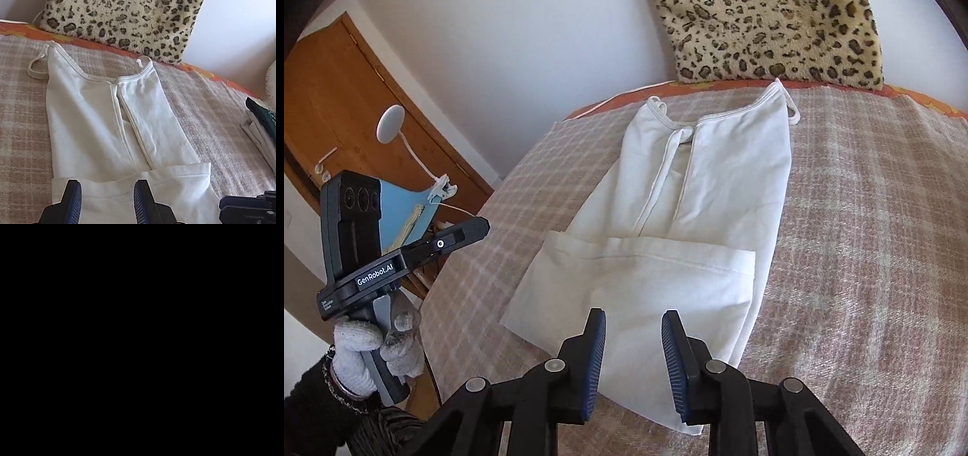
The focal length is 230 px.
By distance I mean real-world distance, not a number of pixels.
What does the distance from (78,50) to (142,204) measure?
0.372 meters

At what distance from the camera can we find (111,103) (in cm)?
30.7

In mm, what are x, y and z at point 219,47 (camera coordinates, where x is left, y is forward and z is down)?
(-279, 719, -219)

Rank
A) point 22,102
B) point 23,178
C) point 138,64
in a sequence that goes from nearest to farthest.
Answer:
point 23,178, point 22,102, point 138,64

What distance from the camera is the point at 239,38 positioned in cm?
71.5

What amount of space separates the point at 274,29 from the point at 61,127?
0.851 m

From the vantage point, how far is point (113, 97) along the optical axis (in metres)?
0.316

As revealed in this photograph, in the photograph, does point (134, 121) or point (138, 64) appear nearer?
point (134, 121)

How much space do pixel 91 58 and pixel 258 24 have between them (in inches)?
24.84

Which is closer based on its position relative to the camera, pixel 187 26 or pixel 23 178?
pixel 23 178

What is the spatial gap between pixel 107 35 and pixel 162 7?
6.00 inches

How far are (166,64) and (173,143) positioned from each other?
29.7 centimetres

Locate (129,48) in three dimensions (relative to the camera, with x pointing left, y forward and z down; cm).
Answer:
(1.8, 50.6, -14.5)

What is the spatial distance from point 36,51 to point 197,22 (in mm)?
483

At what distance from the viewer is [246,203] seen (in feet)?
0.661

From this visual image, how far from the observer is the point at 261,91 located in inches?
34.79

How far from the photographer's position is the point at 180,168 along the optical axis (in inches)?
10.19

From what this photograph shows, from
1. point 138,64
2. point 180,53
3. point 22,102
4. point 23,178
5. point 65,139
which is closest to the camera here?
point 23,178

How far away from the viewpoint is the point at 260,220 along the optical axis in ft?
0.523

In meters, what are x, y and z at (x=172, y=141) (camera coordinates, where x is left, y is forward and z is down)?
(-0.048, 0.309, 0.039)

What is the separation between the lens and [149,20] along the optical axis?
0.505m

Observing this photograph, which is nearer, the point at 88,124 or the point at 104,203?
the point at 104,203

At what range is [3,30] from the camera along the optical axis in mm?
375
